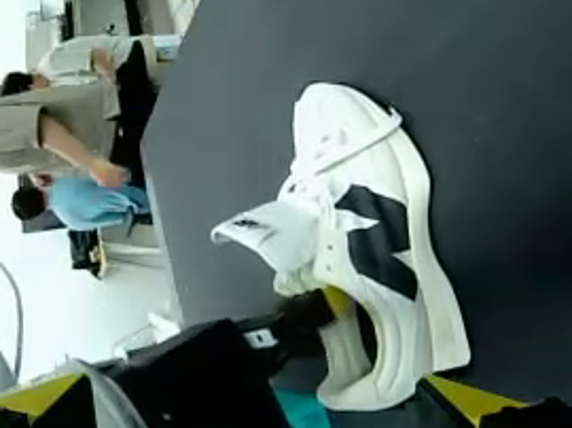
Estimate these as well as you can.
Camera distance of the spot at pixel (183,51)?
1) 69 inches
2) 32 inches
2
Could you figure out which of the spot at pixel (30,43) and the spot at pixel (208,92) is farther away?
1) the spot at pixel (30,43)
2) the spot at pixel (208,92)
1
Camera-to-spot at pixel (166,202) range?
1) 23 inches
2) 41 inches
2
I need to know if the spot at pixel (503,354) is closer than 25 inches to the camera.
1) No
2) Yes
2
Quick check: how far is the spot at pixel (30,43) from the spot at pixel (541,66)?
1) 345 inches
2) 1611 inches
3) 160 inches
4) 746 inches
3
